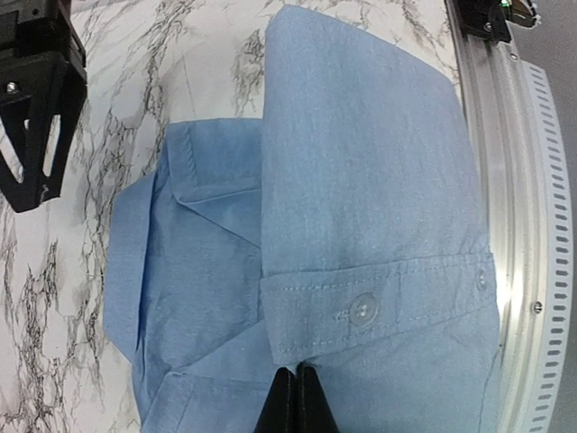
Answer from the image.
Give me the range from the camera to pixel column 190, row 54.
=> 28.1cm.
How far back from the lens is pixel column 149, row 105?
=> 27.1cm.
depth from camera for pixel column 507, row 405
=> 18.6cm.
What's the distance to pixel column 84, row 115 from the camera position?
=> 27.9cm.
